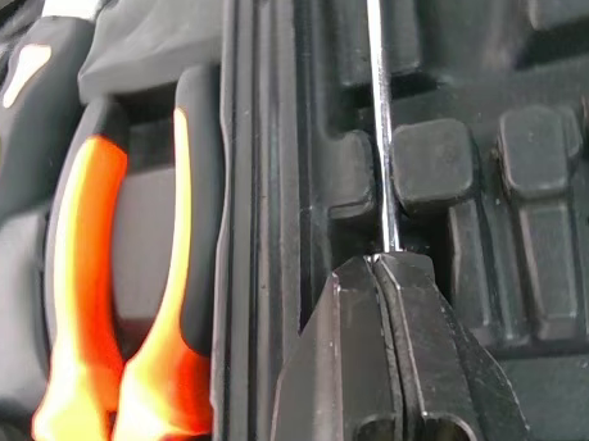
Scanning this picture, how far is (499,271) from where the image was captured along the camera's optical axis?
0.10 metres

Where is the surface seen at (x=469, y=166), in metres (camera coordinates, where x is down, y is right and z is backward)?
(-0.011, 0.036, -0.103)

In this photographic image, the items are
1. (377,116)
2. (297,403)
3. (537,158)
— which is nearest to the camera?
(297,403)

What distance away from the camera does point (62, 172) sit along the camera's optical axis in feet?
0.50

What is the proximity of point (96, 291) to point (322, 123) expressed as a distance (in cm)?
6.9

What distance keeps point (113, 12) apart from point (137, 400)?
0.12 m

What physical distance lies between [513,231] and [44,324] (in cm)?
11.5

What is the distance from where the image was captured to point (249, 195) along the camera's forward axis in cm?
11.5

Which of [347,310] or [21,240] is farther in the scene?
[21,240]

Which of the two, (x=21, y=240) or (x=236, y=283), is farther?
(x=21, y=240)

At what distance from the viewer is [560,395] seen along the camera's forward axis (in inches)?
3.69

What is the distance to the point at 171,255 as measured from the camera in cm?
12.7

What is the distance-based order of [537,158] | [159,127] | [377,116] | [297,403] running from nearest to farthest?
[297,403] → [537,158] → [377,116] → [159,127]

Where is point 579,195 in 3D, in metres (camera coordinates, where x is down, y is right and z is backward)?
(-0.005, 0.059, -0.100)

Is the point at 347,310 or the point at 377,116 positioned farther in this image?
the point at 377,116

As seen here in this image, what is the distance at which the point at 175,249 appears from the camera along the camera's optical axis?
119mm

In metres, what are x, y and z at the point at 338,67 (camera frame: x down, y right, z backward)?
(-0.040, 0.011, -0.132)

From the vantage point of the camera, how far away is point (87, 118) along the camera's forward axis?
0.499 feet

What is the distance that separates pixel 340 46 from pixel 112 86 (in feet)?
0.23

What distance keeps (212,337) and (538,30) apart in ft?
0.33

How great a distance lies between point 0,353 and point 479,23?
14.5 cm

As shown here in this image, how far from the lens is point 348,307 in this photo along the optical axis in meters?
0.08

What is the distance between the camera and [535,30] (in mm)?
115
